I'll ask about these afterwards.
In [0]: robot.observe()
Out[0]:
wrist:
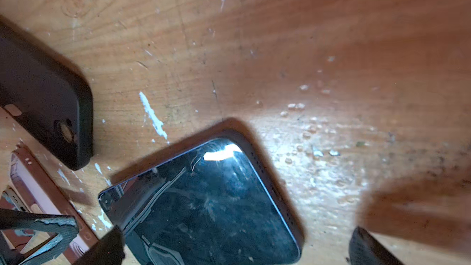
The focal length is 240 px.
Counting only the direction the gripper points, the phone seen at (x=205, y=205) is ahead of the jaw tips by 32 mm.
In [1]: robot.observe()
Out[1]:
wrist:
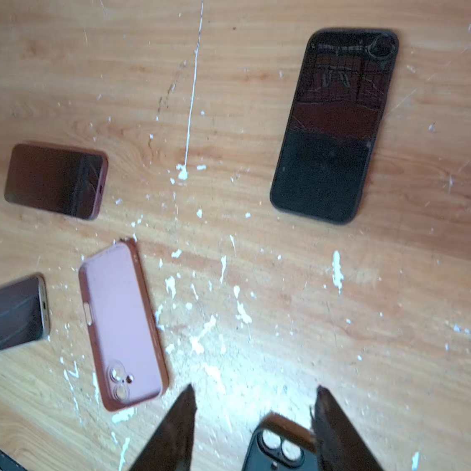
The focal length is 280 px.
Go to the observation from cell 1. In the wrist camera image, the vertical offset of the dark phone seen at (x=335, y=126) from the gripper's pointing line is 63 mm up.
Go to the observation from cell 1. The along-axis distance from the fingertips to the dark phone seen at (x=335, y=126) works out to 188 mm.
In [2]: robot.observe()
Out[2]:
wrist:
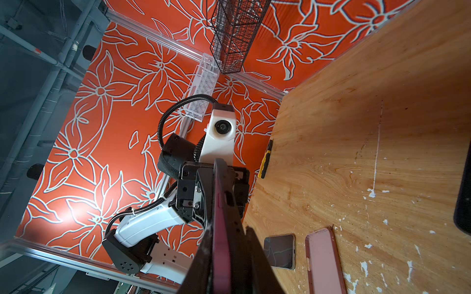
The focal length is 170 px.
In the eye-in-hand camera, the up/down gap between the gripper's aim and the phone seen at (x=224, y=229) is 14 mm up.
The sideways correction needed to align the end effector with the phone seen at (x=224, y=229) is 2 mm to the left.
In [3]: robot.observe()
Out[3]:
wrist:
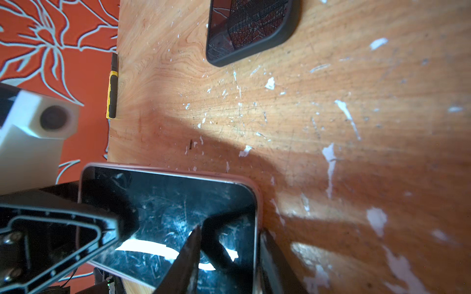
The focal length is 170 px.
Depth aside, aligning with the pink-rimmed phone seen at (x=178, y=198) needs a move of 33 mm to the left and 6 mm up.
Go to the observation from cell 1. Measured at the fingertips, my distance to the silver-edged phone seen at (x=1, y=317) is 392 mm.
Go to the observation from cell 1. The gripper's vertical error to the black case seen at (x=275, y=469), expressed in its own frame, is 173 mm down.
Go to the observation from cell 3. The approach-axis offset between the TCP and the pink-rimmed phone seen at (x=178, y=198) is 22 mm.
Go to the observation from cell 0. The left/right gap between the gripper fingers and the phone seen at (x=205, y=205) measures 16 mm to the left.
